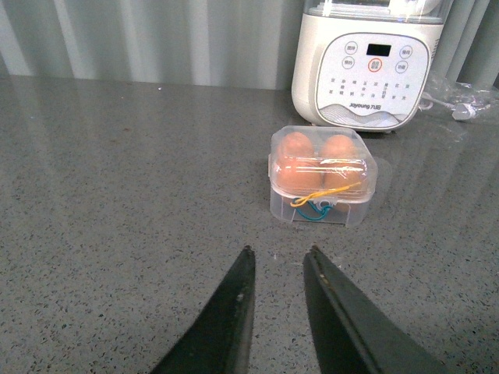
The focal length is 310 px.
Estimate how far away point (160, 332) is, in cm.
20.3
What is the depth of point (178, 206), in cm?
32.0
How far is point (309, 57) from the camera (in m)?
0.462
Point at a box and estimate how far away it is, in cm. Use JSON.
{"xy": [323, 167], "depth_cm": 28.5}
